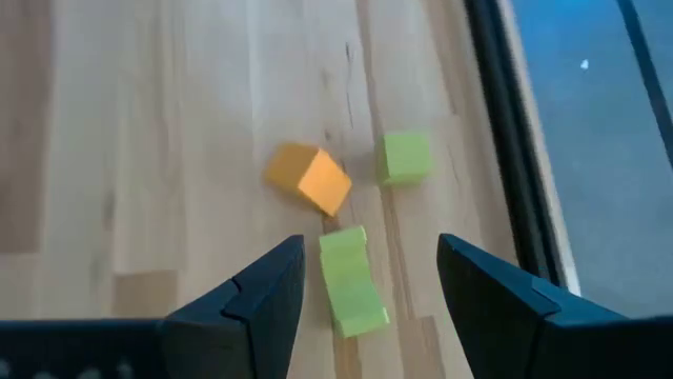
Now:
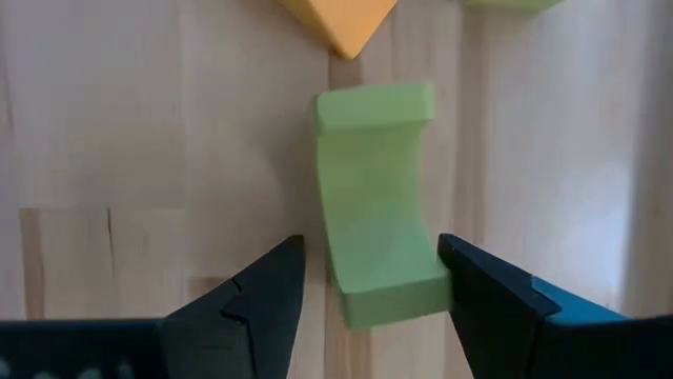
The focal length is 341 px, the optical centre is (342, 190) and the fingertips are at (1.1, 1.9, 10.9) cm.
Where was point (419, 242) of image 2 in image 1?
[372, 295]
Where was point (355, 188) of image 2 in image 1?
[340, 275]
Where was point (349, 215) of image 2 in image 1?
[338, 286]
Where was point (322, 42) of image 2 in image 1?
[316, 211]
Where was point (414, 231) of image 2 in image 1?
[370, 291]
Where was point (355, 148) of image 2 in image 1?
[337, 257]
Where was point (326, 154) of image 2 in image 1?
[325, 261]
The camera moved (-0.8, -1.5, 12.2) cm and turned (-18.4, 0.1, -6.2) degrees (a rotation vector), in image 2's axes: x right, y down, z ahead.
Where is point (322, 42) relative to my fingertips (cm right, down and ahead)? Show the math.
Match in image 1: (316, 211)
Lens distortion: small
With the camera's turn undone = (316, 211) rotated by (18.4, -0.1, 6.2) degrees = (318, 96)
Parallax in y = 96 - 42 = 54 px
Pixels from centre = 96 - 190 = -94 px
Depth = (focal length * move down - pixels from centre * move ahead) / parallax = (341 * (-1.5) - (-94) * 12.2) / 54 = (-511.5 - (-1146.8)) / 54 = 635.3 / 54 = 11.8 cm
Right of the camera = (x - centre x) * depth / focal length = (322 - 342) * 11.8 / 341 = -0.7 cm
Down from the camera = (y - centre y) * depth / focal length = (42 - 190) * 11.8 / 341 = -5.1 cm
Offset = (right, down, depth) - fingertips = (-0.7, -5.1, 11.8) - (1.1, 1.9, 10.9) = (-1.8, -7.0, 0.9) cm
Would the fingertips close on that exact spot? no
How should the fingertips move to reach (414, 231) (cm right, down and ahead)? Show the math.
Match in image 1: (370, 291)
Lens distortion: small
With the camera's turn undone = (370, 291) rotated by (18.4, -0.1, 6.2) degrees = (363, 181)
Parallax in x = 363 - 414 = -51 px
Pixels from centre = 363 - 342 = 21 px
Depth = (focal length * move right - pixels from centre * move ahead) / parallax = (341 * (-0.8) - 21 * 12.2) / (-51) = (-272.8 - 256.2) / (-51) = -529 / (-51) = 10.4 cm
Right of the camera = (x - centre x) * depth / focal length = (414 - 342) * 10.4 / 341 = 2.2 cm
Down from the camera = (y - centre y) * depth / focal length = (231 - 190) * 10.4 / 341 = 1.3 cm
Offset = (right, down, depth) - fingertips = (2.2, 1.3, 10.4) - (1.1, 1.9, 10.9) = (1.1, -0.6, -0.5) cm
Would the fingertips close on that exact spot? yes
